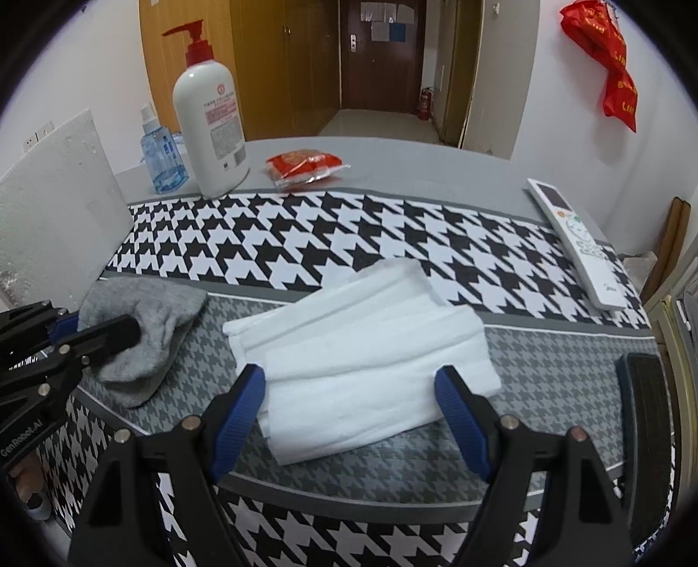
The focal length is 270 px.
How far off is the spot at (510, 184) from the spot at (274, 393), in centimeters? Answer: I get 33.1 cm.
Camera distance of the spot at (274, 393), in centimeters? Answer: About 11.6 cm from the camera.
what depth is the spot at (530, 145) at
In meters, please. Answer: Estimated at 0.817 m.
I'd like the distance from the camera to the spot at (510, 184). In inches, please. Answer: Looks like 10.4 in.
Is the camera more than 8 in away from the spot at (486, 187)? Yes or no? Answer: Yes
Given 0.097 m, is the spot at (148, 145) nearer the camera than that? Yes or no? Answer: No
